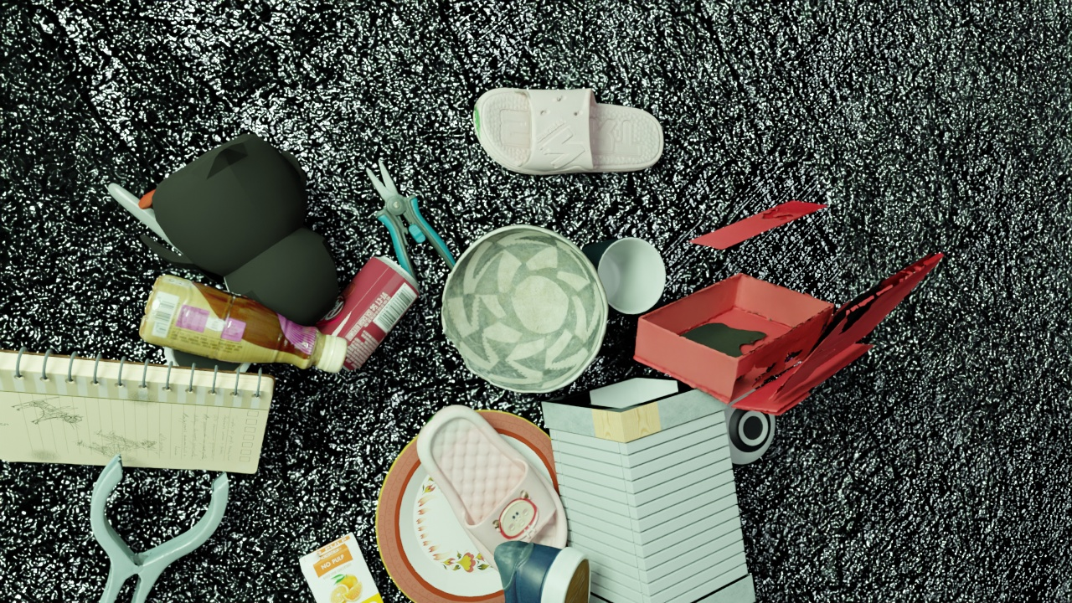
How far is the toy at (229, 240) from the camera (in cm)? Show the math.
Opposite edges: (152, 199), (339, 289)
Physical size parallel to the image plane ≈ 19.4 cm
Size in pixels = √((339 − 152)² + (289 − 199)²) = 208 px
Focal length ≈ 770 px
Distance from the camera = focal length × physical size ÷ size in pixels = 770 × 19.4 ÷ 208 = 71.8 cm
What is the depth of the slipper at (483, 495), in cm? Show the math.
Opposite edges: (458, 405), (551, 546)
Physical size parallel to the image plane ≈ 18.1 cm
Size in pixels = √((551 − 458)² + (546 − 405)²) = 169 px
Distance from the camera = focal length × physical size ÷ size in pixels = 770 × 18.1 ÷ 169 = 82.5 cm
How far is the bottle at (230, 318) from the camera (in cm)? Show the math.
Opposite edges: (146, 306), (345, 357)
Physical size parallel to the image plane ≈ 17.9 cm
Size in pixels = √((345 − 146)² + (357 − 306)²) = 205 px
Distance from the camera = focal length × physical size ÷ size in pixels = 770 × 17.9 ÷ 205 = 67.2 cm
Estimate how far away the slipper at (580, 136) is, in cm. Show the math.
Opposite edges: (475, 131), (663, 131)
Physical size parallel to the image plane ≈ 21.4 cm
Size in pixels = 663 − 475 = 188 px
Distance from the camera = focal length × physical size ÷ size in pixels = 770 × 21.4 ÷ 188 = 87.6 cm
